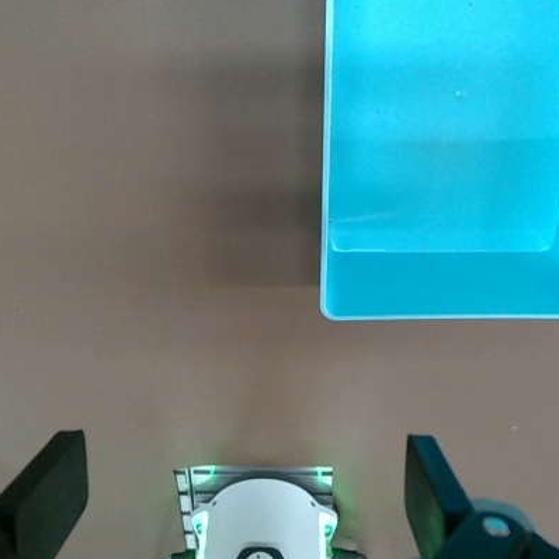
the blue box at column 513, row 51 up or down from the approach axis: up
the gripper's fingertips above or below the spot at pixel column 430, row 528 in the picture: above
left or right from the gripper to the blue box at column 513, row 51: right
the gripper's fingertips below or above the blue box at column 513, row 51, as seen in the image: below
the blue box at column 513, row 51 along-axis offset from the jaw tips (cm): 30.4
